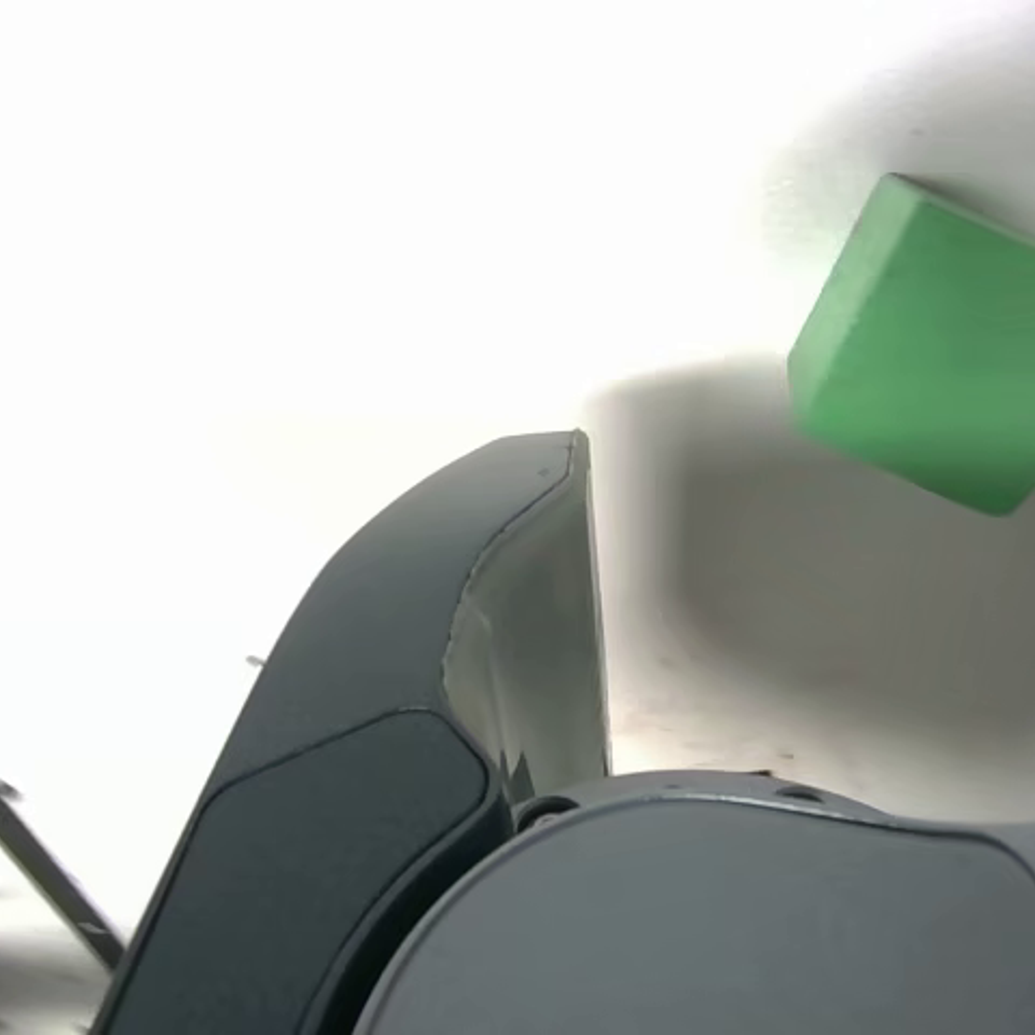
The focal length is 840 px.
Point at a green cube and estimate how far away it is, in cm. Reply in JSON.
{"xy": [958, 346], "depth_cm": 12.4}
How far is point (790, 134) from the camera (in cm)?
15.4
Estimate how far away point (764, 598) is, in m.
0.200
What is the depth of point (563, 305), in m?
0.177
